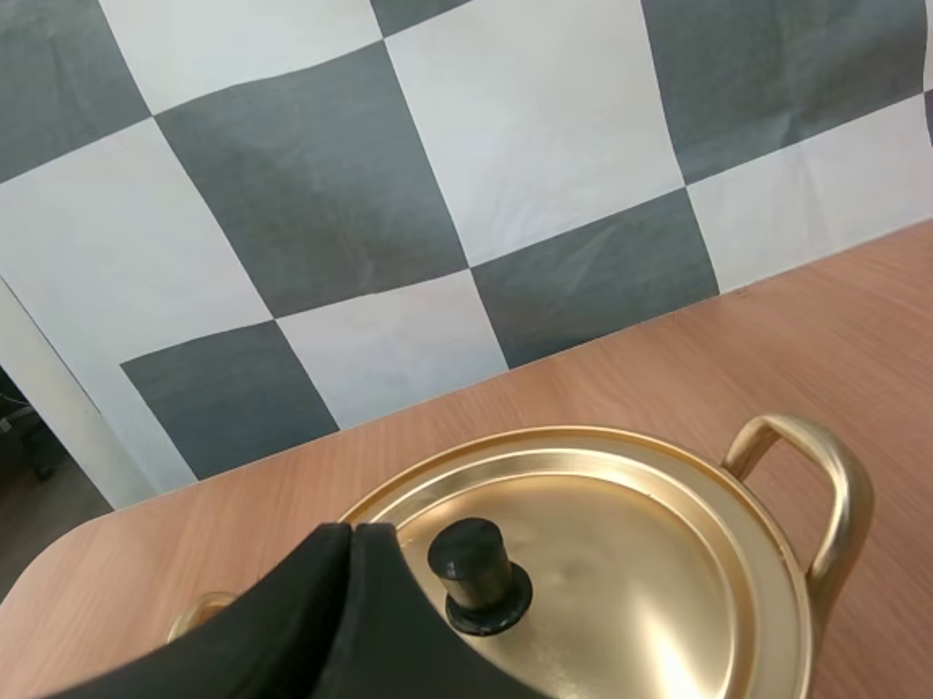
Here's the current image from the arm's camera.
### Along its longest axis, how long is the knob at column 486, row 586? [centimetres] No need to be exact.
3 cm

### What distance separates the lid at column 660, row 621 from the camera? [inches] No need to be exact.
7 in

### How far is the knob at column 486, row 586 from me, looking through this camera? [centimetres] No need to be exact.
18 cm

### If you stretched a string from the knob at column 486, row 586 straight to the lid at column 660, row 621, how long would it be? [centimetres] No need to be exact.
5 cm

